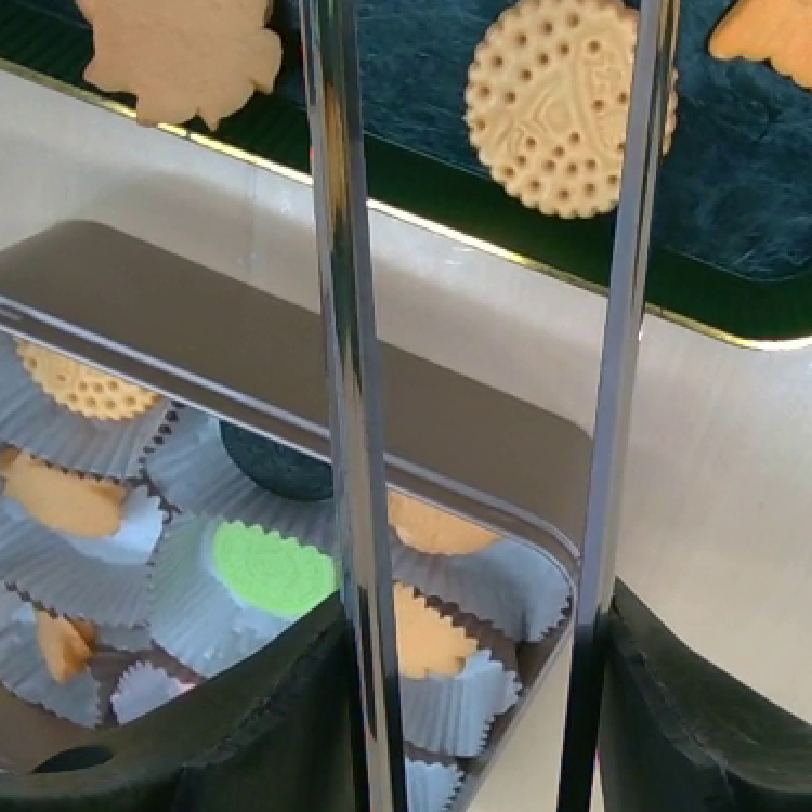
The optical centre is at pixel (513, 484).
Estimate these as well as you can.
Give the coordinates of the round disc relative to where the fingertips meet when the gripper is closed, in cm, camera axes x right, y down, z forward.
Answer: (1.8, -10.9, 3.6)
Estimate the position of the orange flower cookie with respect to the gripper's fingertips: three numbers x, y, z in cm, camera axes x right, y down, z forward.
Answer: (-6.9, -11.9, 3.9)
